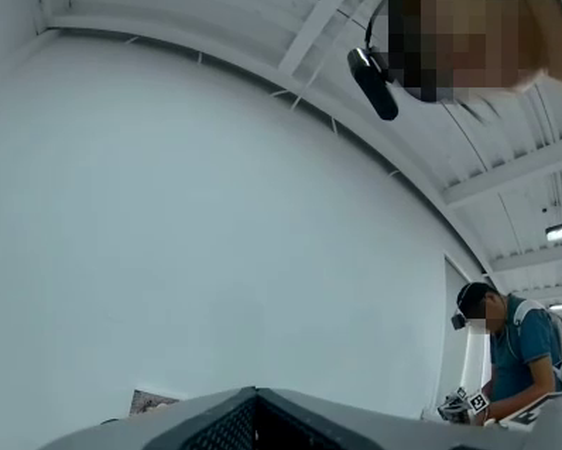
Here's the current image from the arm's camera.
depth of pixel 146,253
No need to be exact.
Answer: 73 cm.
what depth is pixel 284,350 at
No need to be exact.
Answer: 84 cm.
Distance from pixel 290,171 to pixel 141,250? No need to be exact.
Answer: 92 cm.
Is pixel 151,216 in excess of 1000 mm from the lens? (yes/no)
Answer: No.
